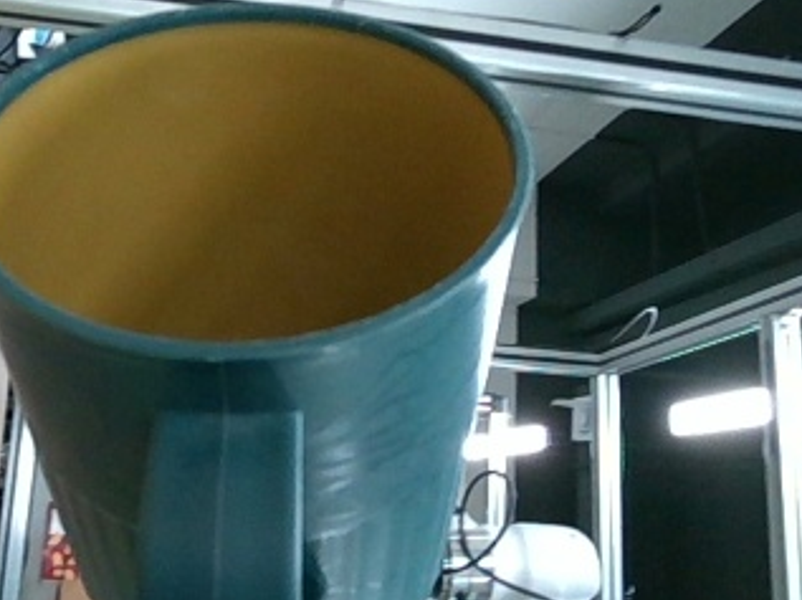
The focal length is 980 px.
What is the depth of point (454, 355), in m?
0.127
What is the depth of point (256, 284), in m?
0.189
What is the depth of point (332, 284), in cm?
18.7
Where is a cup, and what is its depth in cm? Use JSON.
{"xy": [236, 221], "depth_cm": 18.0}
